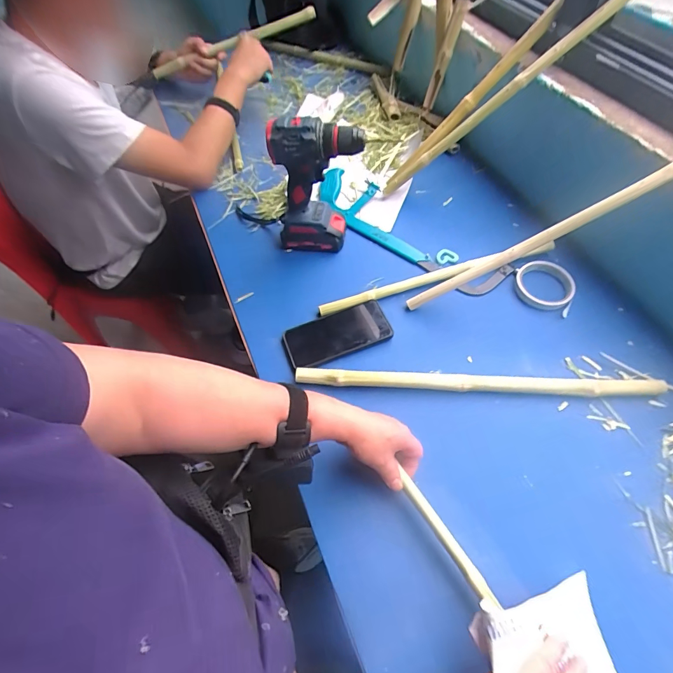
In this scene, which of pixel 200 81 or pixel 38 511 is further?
pixel 200 81

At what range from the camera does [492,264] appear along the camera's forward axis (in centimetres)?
59.4

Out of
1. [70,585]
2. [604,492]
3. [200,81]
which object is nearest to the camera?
[70,585]

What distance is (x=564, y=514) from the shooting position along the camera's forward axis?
0.475 metres

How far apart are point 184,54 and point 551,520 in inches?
46.16

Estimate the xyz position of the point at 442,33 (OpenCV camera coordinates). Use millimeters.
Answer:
(214, -613, 785)

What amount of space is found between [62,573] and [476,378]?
502 mm

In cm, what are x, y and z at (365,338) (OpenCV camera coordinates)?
(4.6, 0.4, 61.3)

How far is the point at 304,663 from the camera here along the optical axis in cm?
102.5

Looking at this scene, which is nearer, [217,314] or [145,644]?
[145,644]

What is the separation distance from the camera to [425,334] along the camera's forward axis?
2.056 feet

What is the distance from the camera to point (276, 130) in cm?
55.8

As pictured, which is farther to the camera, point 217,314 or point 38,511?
point 217,314

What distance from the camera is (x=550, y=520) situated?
47.3cm

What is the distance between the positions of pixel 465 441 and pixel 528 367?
159 mm

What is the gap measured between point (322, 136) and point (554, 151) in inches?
16.16

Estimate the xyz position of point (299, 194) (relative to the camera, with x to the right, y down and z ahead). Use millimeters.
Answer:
(-62, -240, 658)

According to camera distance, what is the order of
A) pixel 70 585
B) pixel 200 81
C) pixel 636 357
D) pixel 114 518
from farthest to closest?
1. pixel 200 81
2. pixel 636 357
3. pixel 114 518
4. pixel 70 585

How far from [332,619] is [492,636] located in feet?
2.959

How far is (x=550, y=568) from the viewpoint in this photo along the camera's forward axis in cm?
44.9

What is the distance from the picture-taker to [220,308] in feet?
5.288

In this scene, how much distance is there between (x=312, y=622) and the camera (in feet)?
3.532

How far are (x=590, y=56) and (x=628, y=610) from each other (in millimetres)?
817
